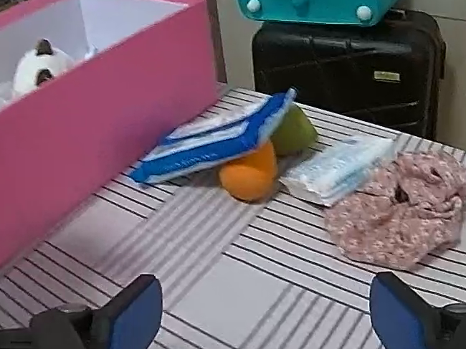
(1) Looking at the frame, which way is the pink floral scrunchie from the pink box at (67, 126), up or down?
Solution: down
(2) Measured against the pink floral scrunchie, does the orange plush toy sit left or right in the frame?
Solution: left
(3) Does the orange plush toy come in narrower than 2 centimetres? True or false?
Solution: false
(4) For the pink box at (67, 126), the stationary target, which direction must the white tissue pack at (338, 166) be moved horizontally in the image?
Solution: left
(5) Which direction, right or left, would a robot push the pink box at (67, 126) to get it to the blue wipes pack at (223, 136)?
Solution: right
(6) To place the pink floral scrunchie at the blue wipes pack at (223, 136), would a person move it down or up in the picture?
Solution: up
